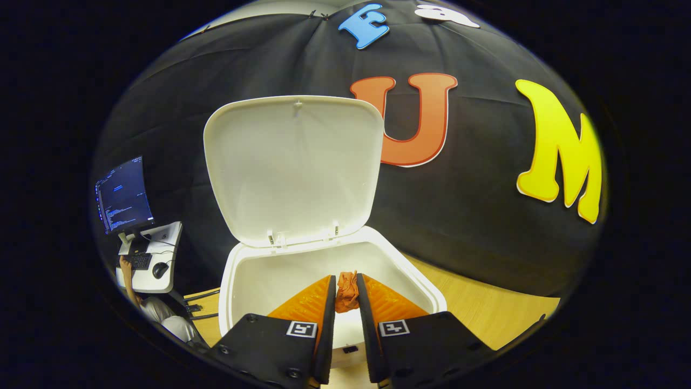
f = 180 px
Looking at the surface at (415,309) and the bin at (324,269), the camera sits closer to the surface at (415,309).
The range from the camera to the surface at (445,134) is 12.9in.
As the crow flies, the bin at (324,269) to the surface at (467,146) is 15.9in.
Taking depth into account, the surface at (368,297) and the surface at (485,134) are 15.6in apart.
